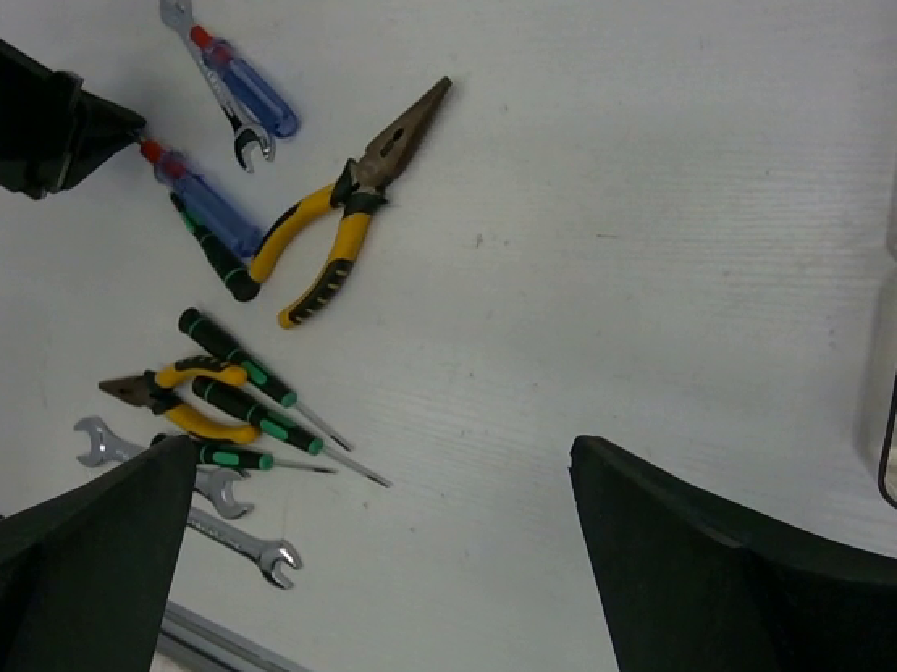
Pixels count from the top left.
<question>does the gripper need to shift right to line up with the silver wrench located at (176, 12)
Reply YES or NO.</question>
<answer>NO</answer>
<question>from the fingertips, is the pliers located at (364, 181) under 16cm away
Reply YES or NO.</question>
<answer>NO</answer>
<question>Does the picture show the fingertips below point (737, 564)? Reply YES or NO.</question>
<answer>NO</answer>
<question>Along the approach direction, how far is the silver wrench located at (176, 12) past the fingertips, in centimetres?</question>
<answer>36.9cm</answer>
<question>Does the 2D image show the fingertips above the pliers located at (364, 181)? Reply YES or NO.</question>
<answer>NO</answer>
